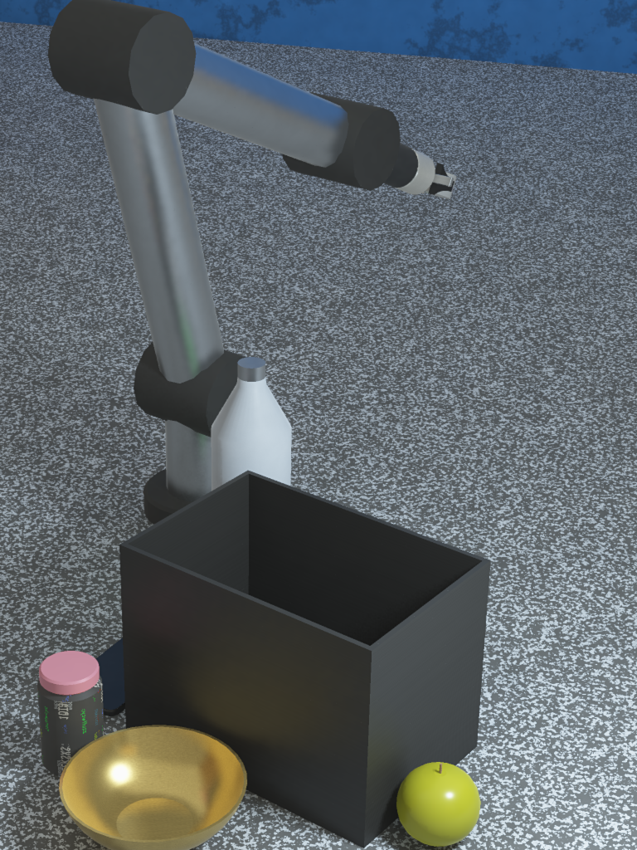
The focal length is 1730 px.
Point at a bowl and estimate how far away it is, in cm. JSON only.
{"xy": [153, 788], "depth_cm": 168.1}
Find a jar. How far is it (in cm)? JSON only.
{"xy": [68, 706], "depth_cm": 165.9}
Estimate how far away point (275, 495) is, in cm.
180.4
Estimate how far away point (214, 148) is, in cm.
358.6
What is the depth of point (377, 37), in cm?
432.9
